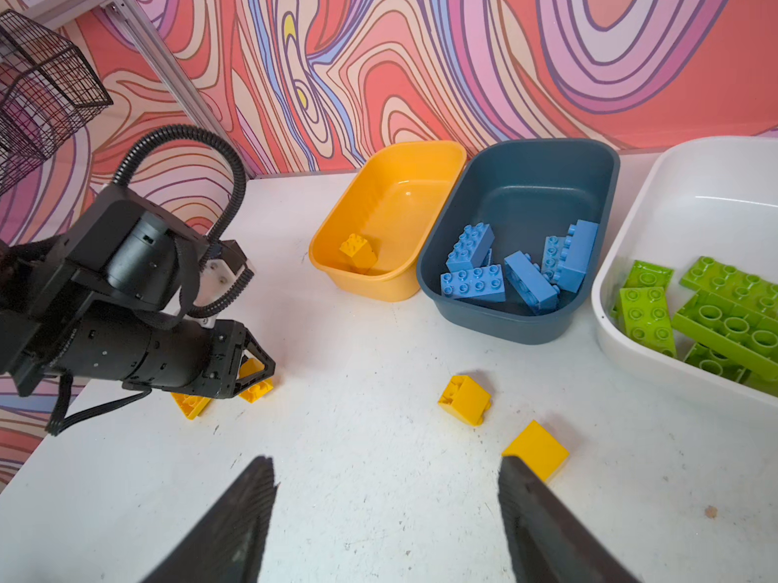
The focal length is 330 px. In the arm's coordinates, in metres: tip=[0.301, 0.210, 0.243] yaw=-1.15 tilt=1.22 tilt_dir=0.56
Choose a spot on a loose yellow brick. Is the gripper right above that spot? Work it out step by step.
Loose yellow brick: at (537, 450)
Where the gripper would land: (481, 555)
Gap right in the image: about 0.058 m
Gap up in the image: about 0.056 m
Image right, in the arm's axes = (cos(yaw), sin(yaw)) = (cos(-1.15), sin(-1.15)) = (0.408, -0.913)
Image up, in the arm's axes = (-sin(yaw), cos(yaw)) = (0.913, 0.408)
Move = gap right * image right + gap up * image up = 0.058 * (0.408, -0.913) + 0.056 * (0.913, 0.408) = (0.075, -0.030) m
Goal = tip + move = (0.301, 0.210) + (0.075, -0.030) = (0.376, 0.180) m
Length of the move = sqrt(0.075^2 + (-0.030)^2) = 0.081 m
Lined up (within 0.02 m)? 0.081 >= 0.02, so no
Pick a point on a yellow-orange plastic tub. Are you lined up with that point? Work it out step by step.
Yellow-orange plastic tub: at (390, 290)
Where the gripper would land: (481, 555)
Gap right in the image: about -0.053 m
Gap up in the image: about 0.235 m
Image right, in the arm's axes = (cos(yaw), sin(yaw)) = (cos(-1.15), sin(-1.15)) = (0.408, -0.913)
Image up, in the arm's axes = (-sin(yaw), cos(yaw)) = (0.913, 0.408)
Move = gap right * image right + gap up * image up = -0.053 * (0.408, -0.913) + 0.235 * (0.913, 0.408) = (0.193, 0.144) m
Goal = tip + move = (0.301, 0.210) + (0.193, 0.144) = (0.494, 0.354) m
Length of the move = sqrt(0.193^2 + 0.144^2) = 0.241 m
Lined up (within 0.02 m)? 0.241 >= 0.02, so no
